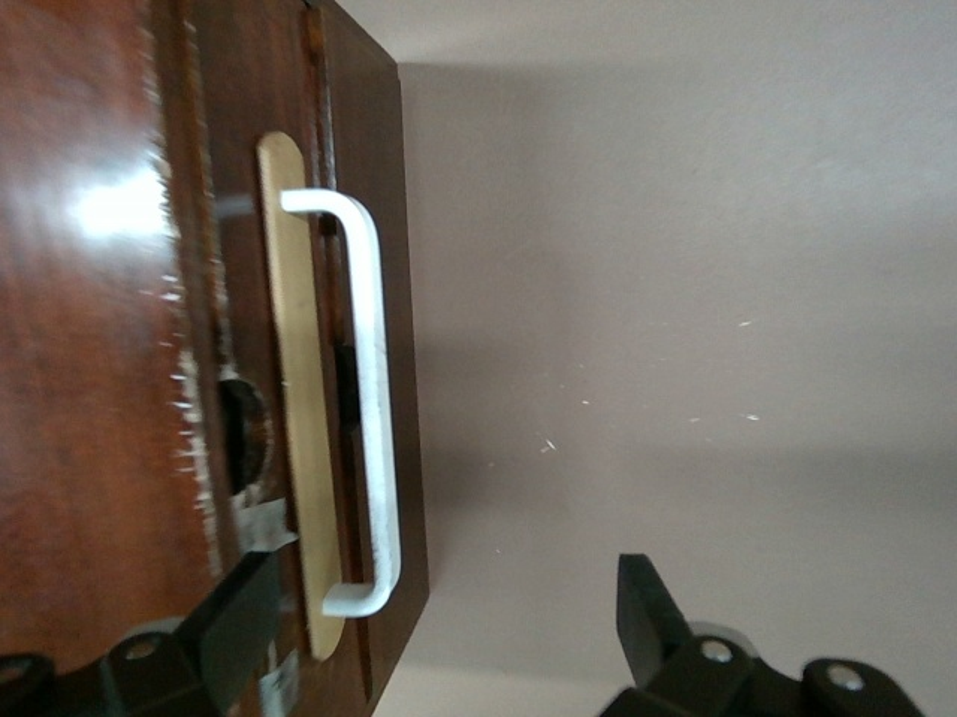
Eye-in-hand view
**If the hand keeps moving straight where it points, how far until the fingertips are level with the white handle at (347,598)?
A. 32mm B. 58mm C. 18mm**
B

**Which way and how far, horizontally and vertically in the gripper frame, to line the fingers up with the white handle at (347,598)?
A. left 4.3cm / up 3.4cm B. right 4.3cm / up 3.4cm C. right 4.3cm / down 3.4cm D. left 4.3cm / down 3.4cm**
D

